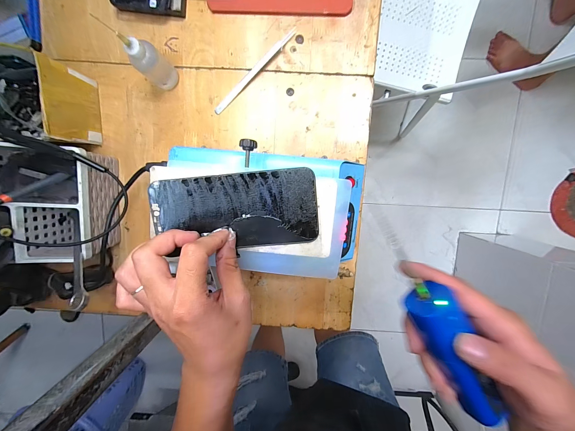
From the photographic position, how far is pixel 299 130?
1.215ft

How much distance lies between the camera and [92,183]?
33.4 cm

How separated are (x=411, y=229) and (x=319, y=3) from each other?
3.198ft

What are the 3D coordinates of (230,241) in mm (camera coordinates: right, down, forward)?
(-55, 25, 239)

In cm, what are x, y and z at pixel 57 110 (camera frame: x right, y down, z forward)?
(-27.7, -12.7, 29.9)

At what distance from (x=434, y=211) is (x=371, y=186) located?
0.968 ft

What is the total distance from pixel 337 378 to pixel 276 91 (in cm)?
62.2

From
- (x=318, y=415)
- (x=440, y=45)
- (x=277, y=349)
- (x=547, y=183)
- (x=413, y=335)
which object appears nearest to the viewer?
(x=413, y=335)

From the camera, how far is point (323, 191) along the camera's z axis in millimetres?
249

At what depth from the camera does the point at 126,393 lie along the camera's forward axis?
1.044 meters

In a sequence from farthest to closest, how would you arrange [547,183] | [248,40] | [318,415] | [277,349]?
1. [547,183]
2. [277,349]
3. [248,40]
4. [318,415]

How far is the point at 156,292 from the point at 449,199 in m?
1.232

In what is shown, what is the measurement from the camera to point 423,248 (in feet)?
3.621

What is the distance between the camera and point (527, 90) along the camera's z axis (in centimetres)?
92.7

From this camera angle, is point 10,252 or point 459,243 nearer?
point 10,252

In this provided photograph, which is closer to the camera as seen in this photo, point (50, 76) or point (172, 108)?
point (50, 76)

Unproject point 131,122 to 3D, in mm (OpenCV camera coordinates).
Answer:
(-234, -140, 373)

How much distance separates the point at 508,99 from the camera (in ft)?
3.068

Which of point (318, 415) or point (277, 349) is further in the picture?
point (277, 349)

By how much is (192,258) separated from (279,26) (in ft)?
1.114

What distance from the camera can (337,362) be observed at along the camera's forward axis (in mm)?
627

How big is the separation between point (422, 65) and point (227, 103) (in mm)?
525

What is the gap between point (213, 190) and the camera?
0.794 ft
